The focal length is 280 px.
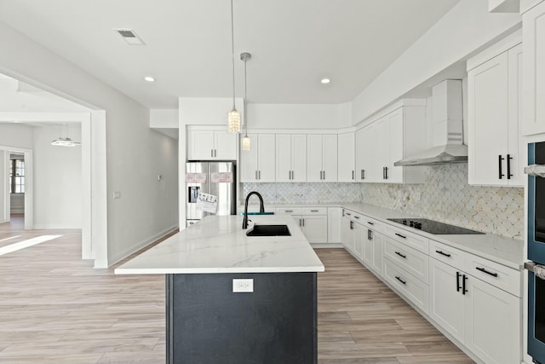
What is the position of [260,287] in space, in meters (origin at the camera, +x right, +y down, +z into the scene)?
(-0.07, 0.61, 1.59)

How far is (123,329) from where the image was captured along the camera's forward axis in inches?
103

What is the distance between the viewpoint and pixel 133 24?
2.71m

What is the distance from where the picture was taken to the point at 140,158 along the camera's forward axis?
5602 mm

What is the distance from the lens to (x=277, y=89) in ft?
15.4

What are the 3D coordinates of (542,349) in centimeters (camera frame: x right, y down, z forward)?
(149, 93, 153)

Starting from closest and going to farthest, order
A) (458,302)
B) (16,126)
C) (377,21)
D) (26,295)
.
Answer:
(458,302) < (377,21) < (26,295) < (16,126)

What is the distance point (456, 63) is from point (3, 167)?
11.6m

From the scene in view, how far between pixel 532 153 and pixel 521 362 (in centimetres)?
127

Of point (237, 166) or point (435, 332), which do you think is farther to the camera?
point (237, 166)

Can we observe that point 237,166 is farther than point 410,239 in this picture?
Yes

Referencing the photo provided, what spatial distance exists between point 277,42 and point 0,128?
8.01 metres

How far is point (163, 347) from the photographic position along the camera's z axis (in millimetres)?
2328

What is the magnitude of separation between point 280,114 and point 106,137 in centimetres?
311

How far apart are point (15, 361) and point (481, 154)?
4.04 metres

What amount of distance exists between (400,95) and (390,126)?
60 centimetres

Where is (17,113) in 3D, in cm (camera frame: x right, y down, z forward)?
(-409, -109, 445)

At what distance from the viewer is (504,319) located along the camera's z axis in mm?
1789

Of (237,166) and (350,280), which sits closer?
(350,280)

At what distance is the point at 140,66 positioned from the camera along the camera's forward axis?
371cm

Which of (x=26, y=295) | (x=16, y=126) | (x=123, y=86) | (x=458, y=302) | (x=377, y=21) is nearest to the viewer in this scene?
(x=458, y=302)

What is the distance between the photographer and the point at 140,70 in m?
3.85

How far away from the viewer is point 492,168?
213 centimetres
